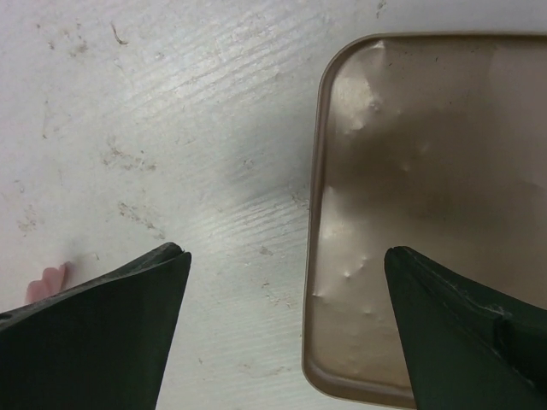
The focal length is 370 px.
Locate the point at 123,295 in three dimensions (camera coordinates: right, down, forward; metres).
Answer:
(-0.038, 0.023, 0.096)

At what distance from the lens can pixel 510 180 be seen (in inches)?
6.16

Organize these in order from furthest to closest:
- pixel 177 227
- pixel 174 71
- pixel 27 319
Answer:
1. pixel 177 227
2. pixel 174 71
3. pixel 27 319

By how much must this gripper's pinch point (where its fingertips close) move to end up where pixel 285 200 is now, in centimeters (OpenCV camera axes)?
(0.1, -2.0, 3.0)

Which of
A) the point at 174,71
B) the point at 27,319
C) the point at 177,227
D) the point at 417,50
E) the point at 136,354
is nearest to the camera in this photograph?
the point at 27,319

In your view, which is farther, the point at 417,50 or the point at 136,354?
the point at 417,50

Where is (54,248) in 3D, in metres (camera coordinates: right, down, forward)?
(-0.124, 0.025, 0.216)

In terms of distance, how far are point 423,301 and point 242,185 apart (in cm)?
10.1

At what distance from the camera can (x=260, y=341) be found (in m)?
0.215

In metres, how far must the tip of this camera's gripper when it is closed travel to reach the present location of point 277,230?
0.037

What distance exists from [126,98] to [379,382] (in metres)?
0.201

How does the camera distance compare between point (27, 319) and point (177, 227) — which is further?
point (177, 227)

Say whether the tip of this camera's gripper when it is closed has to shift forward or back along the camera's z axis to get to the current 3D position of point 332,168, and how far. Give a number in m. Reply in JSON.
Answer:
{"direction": "forward", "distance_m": 0.020}

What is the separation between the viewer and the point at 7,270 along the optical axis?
22.9cm

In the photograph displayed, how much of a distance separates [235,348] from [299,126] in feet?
0.447

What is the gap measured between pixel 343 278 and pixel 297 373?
0.072 metres

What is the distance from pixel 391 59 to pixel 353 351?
0.151 metres

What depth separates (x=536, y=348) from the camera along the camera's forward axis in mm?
58

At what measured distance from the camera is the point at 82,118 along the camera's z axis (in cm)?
18.2

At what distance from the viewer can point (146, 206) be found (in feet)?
0.638

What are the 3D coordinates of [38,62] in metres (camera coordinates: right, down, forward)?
(-0.108, -0.066, 0.176)

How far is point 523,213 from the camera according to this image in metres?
0.161

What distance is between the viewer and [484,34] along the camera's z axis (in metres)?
0.138

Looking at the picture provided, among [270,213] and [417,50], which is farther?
[270,213]

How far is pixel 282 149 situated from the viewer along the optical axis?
6.68 inches

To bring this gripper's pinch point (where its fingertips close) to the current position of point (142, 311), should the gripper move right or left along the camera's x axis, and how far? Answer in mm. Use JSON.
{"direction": "left", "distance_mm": 42}

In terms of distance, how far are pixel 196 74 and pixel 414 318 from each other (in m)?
0.132
